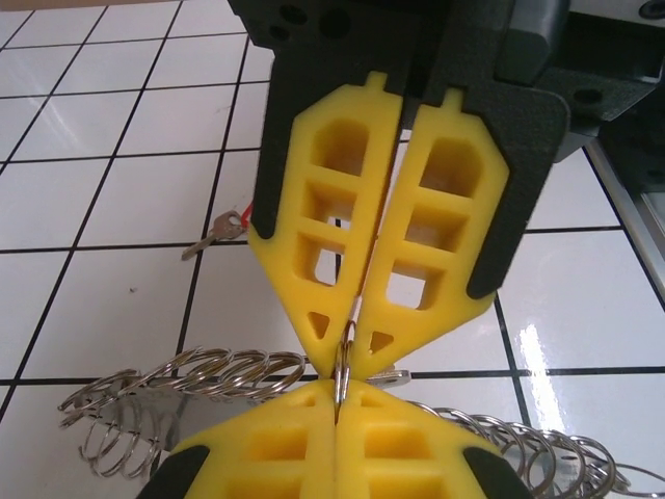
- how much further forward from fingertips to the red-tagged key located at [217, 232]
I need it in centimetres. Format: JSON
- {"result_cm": 21.2}
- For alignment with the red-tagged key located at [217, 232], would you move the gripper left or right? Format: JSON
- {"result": "left"}
